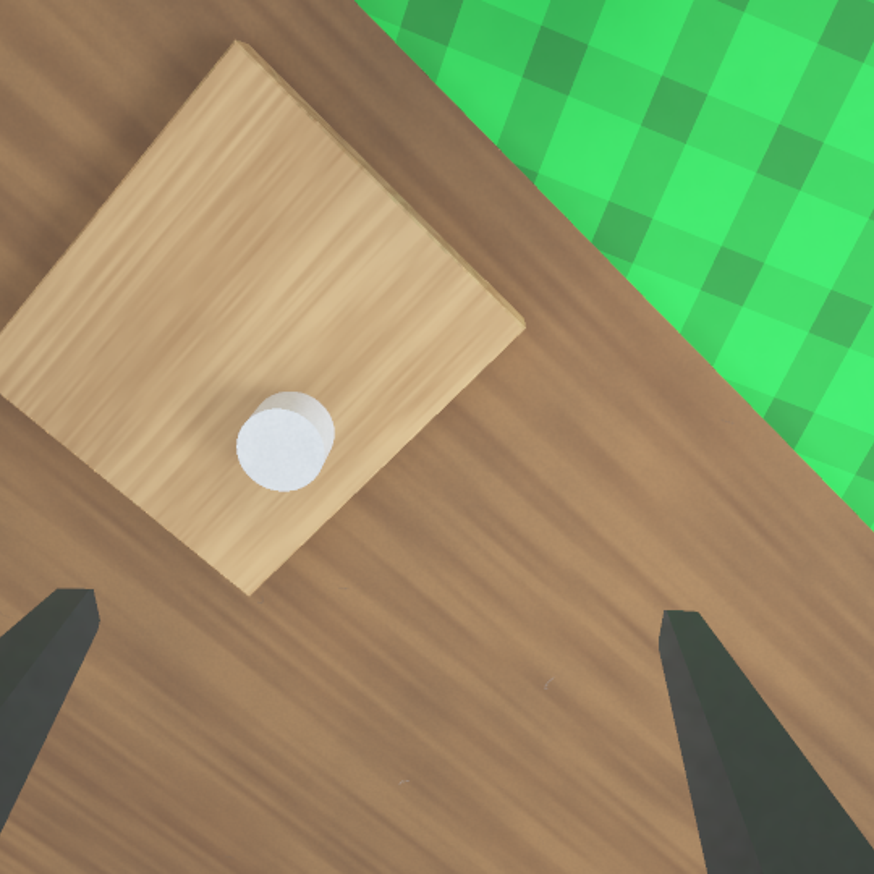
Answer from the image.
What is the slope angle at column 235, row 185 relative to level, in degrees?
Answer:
0
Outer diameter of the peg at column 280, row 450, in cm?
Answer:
1.6
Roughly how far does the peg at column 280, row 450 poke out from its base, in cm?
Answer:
1.1
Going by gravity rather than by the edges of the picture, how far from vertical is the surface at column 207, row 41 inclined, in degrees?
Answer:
90
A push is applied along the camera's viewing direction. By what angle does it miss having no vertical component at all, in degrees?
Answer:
70
